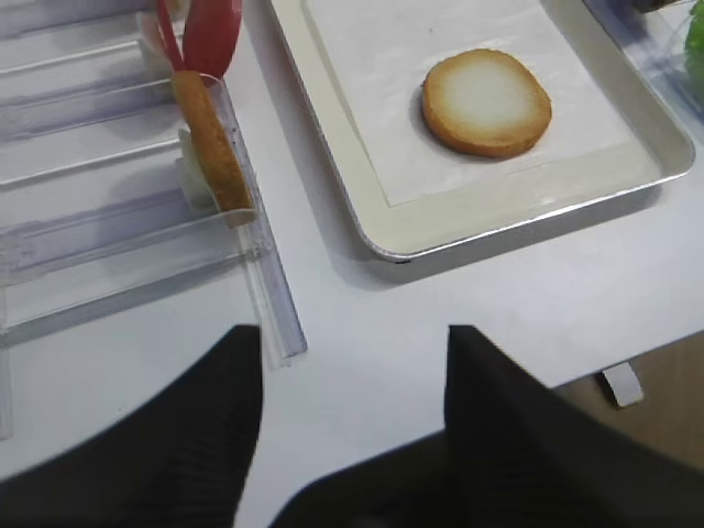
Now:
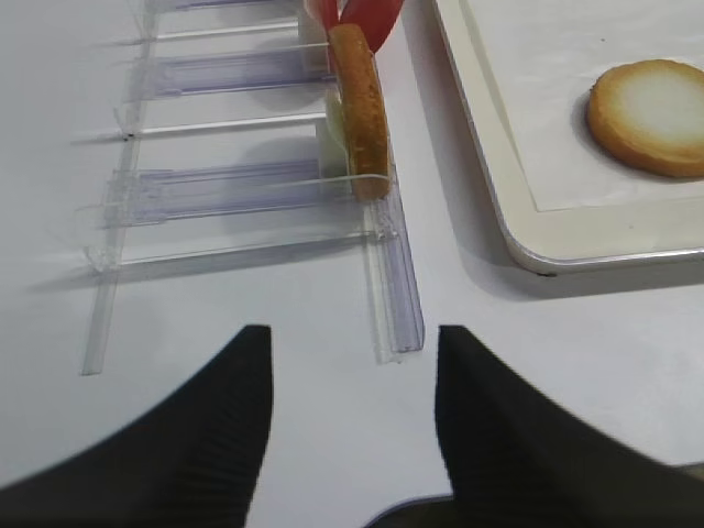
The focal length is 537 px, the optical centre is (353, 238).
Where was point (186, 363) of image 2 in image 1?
[94, 410]
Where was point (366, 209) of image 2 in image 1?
[240, 229]
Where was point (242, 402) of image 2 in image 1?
on the gripper
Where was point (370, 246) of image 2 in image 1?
[249, 264]
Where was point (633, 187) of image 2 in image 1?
[464, 171]
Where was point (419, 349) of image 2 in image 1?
[304, 350]
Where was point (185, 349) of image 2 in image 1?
[90, 397]
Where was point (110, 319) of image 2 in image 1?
[9, 383]
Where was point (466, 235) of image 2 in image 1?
[333, 239]
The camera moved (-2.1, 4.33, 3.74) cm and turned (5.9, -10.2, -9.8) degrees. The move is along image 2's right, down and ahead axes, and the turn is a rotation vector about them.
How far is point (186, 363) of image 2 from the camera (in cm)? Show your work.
In image 1: (94, 410)
Lens distortion: small
Without the rotation = (94, 410) rotated by (-5.9, 10.2, 9.8) degrees = (168, 421)
Parallax in y = 421 - 363 = 58 px
Pixels from centre = 421 - 238 = 183 px
Depth = (focal length * move down - pixels from centre * move ahead) / parallax = (537 * 4.33 - 183 * 3.74) / 58 = (2325.21 - 684.42) / 58 = 1640.79 / 58 = 28.3 cm
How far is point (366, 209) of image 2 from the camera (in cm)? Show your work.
In image 1: (240, 229)
Lens distortion: small
Without the rotation = (240, 229) rotated by (-5.9, 10.2, 9.8) degrees = (335, 273)
Parallax in y = 273 - 209 = 64 px
Pixels from centre = 273 - 238 = 35 px
Depth = (focal length * move down - pixels from centre * move ahead) / parallax = (537 * 4.33 - 35 * 3.74) / 64 = (2325.21 - 130.9) / 64 = 2194.31 / 64 = 34.3 cm
